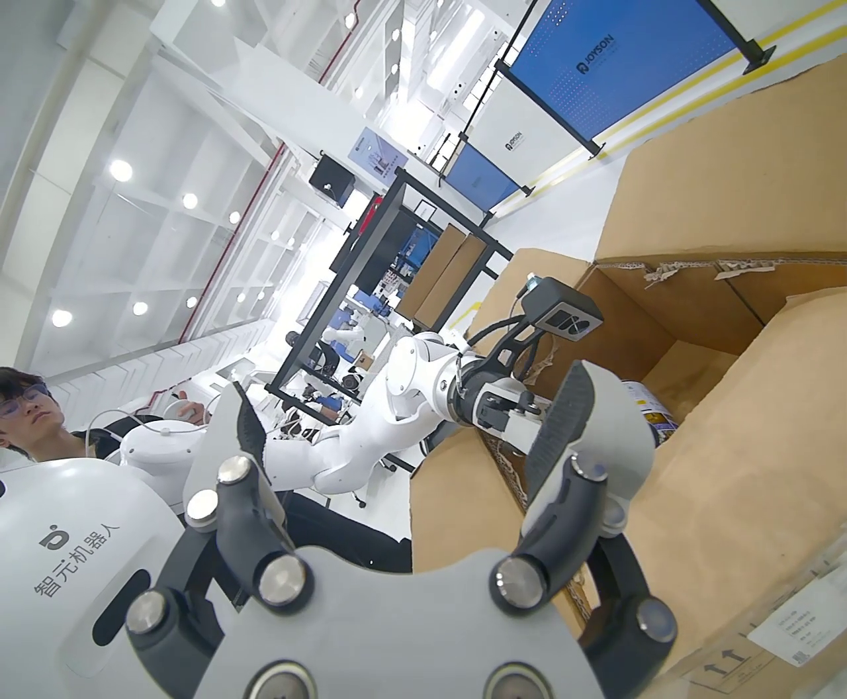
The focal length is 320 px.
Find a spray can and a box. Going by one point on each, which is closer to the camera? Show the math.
Spray can: pixel (660, 418), depth ≈ 30.5 cm
Box: pixel (448, 263), depth ≈ 95.9 cm
Compare the depths: 30.5 < 95.9
Closer to the camera: spray can
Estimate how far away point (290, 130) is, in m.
3.855
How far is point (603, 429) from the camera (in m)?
0.076
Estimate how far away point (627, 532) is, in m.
0.193
